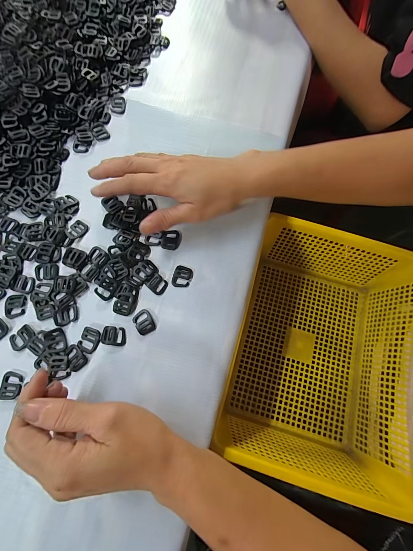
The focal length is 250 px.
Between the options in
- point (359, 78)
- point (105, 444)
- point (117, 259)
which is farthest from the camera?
point (359, 78)

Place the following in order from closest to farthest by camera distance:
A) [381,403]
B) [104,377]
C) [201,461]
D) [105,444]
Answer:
[105,444] < [201,461] < [104,377] < [381,403]

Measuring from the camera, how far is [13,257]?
0.261m

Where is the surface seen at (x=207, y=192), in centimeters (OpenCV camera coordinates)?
(0.1, -7.8, 23.1)

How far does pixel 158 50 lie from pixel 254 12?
0.172 metres

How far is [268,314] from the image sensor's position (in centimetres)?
39.9

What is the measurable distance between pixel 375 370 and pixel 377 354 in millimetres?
23

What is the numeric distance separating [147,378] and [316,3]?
0.522 metres

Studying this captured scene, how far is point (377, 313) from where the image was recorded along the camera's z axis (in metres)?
0.374

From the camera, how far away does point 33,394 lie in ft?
0.567

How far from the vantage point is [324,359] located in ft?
1.249

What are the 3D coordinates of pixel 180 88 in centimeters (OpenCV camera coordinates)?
(-3.6, -25.6, 33.8)

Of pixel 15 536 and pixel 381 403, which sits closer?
pixel 15 536

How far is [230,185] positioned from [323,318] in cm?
28.5

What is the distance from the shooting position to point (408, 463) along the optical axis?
266 mm

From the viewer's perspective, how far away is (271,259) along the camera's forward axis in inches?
16.66

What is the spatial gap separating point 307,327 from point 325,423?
0.136m

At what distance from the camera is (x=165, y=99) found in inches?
13.12

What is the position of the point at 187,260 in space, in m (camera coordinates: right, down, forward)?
(-0.021, -0.016, 0.266)

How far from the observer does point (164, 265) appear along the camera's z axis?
26.4cm

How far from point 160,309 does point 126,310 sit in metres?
0.034

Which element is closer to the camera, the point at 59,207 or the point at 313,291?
the point at 59,207

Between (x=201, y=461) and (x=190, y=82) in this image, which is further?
(x=190, y=82)
